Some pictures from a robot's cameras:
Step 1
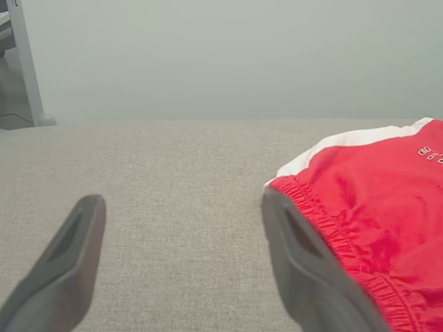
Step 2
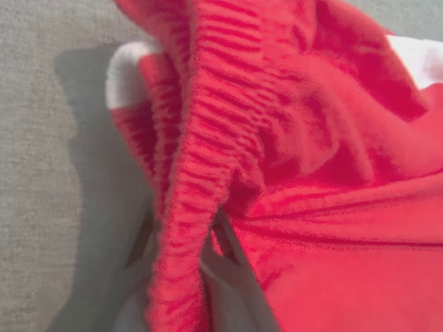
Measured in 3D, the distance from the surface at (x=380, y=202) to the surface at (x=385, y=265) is 2.5 centimetres.
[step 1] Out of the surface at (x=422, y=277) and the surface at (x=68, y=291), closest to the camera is the surface at (x=68, y=291).
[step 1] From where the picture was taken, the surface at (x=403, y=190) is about 37.1 centimetres away.
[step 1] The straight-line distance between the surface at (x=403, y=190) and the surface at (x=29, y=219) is 34.3 centimetres.
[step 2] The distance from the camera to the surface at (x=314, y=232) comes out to 14.4 centimetres.
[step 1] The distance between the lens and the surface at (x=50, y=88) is 81.2 centimetres.
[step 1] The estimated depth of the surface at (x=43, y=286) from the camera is 7.3 centimetres.
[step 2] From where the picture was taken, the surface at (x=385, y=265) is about 16.0 centimetres away.
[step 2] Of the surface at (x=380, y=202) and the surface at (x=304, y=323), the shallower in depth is the surface at (x=304, y=323).
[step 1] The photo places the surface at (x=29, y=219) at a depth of 34.7 centimetres.
